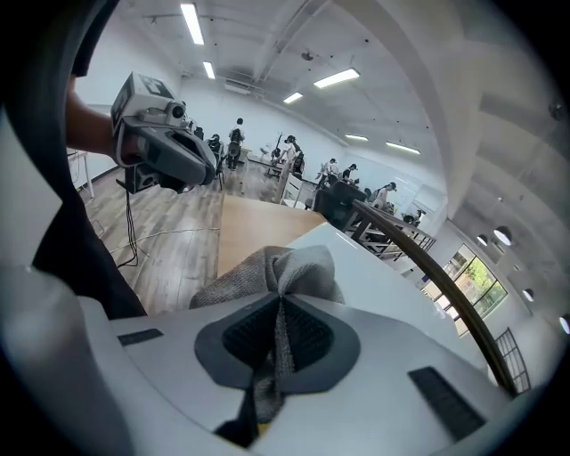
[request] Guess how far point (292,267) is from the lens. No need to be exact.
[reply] 120 mm
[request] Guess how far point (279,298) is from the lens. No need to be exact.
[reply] 101 mm
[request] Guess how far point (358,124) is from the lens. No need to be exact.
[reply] 4324 mm
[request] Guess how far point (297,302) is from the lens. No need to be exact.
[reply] 92 mm
